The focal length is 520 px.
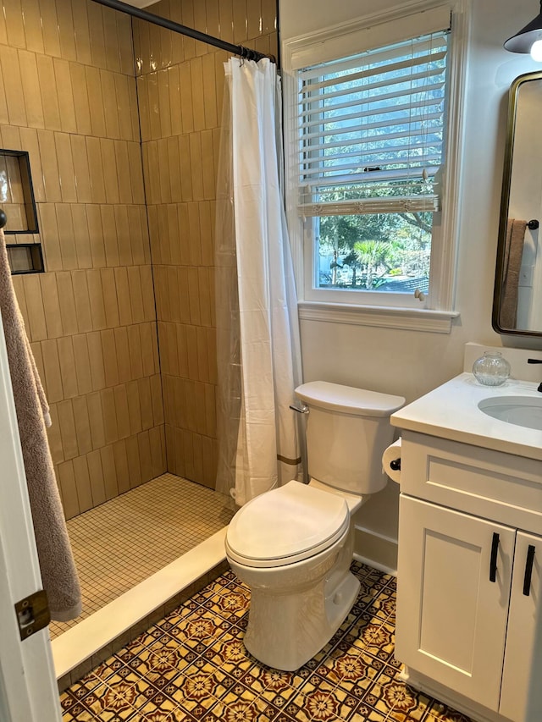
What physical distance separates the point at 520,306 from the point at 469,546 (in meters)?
0.79

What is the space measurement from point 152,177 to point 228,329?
1047 mm

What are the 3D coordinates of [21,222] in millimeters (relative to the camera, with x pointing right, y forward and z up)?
(-1088, 2275, 606)

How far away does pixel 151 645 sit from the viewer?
6.15 feet

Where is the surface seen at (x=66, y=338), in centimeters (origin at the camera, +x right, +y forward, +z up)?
(-98, 250, 11)

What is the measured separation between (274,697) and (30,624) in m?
1.24

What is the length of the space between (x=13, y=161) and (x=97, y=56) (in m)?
0.68

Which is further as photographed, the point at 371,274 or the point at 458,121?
the point at 371,274

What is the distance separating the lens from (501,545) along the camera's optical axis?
53.7 inches

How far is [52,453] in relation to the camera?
98.2 inches

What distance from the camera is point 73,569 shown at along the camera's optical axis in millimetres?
1000

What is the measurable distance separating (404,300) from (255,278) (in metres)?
0.59

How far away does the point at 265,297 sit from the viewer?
211cm

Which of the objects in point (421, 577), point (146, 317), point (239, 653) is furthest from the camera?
point (146, 317)

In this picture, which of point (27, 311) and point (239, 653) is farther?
point (27, 311)

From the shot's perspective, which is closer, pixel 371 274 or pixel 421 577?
pixel 421 577

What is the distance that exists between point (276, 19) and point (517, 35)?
1031mm

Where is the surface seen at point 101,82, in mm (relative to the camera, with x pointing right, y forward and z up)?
(-806, 2477, 1323)

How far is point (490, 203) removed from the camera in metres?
1.73

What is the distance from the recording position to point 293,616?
1.75 m

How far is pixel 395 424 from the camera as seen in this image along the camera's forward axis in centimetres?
148

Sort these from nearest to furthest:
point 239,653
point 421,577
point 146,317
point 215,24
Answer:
1. point 421,577
2. point 239,653
3. point 215,24
4. point 146,317

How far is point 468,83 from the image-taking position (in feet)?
5.56
